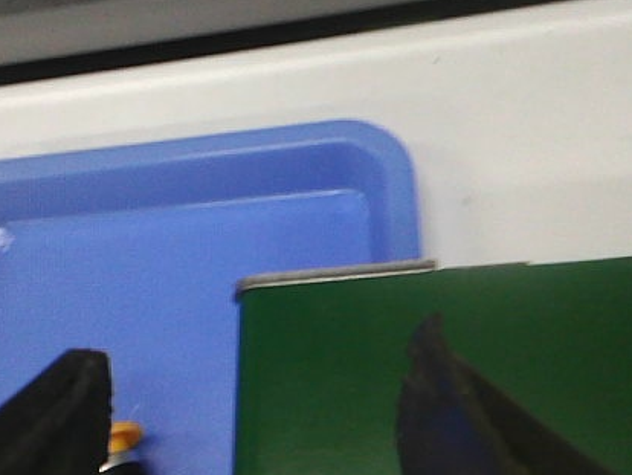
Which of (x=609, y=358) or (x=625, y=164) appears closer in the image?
(x=609, y=358)

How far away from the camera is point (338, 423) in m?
0.264

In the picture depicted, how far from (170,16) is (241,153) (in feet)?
0.353

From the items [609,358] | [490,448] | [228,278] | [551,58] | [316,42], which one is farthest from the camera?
[316,42]

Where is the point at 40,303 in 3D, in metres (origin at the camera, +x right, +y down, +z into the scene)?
(-0.142, 0.034, 0.380)

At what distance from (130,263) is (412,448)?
0.957ft

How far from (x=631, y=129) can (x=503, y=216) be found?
0.078 m

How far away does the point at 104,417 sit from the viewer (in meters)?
0.109

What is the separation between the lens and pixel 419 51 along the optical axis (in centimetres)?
42.0

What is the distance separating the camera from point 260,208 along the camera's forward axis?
383 mm

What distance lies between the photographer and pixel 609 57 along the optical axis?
0.398 meters

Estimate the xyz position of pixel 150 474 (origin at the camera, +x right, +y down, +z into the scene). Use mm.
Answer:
(-74, 105, 332)

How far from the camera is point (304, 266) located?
0.363 m

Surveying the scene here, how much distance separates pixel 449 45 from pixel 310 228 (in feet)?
0.441

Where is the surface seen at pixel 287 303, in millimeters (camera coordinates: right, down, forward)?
(-11, 25, 286)

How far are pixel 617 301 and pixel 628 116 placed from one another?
14.6 centimetres

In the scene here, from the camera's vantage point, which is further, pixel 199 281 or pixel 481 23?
pixel 481 23

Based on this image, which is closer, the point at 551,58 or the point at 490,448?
the point at 490,448

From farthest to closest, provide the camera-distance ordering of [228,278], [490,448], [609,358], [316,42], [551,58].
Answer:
[316,42], [551,58], [228,278], [609,358], [490,448]

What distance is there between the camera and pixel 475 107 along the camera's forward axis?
1.301ft

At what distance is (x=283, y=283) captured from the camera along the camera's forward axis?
0.289 metres

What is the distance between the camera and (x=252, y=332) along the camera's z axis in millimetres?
283

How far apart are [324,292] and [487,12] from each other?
223 millimetres
